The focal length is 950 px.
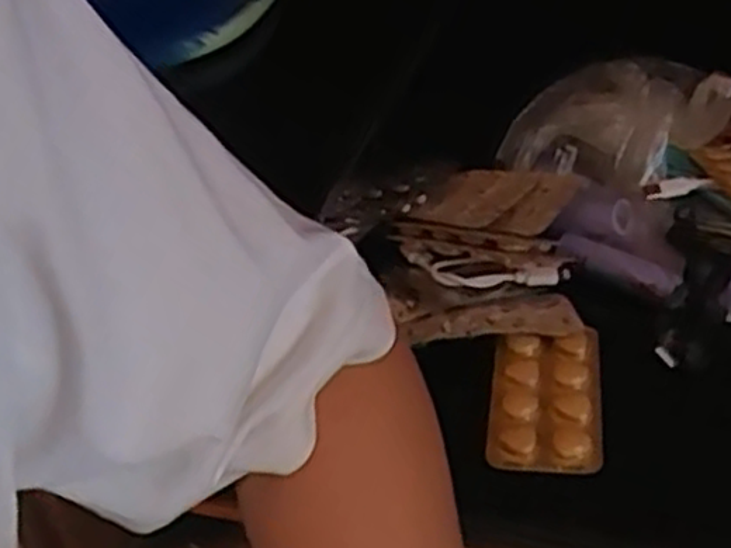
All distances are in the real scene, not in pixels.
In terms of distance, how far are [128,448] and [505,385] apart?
19.0cm

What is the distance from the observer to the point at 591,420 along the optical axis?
1.293ft

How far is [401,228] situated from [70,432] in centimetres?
27.4

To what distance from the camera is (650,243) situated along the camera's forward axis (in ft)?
1.515

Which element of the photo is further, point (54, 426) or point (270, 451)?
point (270, 451)

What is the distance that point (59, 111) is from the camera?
9.67 inches

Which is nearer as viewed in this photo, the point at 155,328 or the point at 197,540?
the point at 155,328

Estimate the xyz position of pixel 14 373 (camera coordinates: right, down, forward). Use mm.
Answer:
(-96, 27, 262)

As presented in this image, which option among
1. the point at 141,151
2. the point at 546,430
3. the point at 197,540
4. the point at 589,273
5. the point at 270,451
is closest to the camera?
the point at 141,151

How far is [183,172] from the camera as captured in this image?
275 mm

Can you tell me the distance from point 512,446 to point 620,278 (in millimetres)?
117

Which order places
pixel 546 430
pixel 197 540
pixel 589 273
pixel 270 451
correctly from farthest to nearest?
pixel 197 540 → pixel 589 273 → pixel 546 430 → pixel 270 451

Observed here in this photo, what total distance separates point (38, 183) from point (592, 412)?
0.249 m

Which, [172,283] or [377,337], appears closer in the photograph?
[172,283]

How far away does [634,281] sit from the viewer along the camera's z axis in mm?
453

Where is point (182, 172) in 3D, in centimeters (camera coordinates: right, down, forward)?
(-5.3, -2.9, 27.5)

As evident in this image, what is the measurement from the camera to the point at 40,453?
274mm

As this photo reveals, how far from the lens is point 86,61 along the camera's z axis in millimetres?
254

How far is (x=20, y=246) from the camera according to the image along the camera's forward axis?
0.810ft

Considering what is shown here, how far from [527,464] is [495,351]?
2.56 inches

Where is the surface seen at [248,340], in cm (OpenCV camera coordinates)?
(-3.6, 2.0, 29.1)

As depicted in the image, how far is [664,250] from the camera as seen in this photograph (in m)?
0.458

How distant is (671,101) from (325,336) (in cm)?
27.2
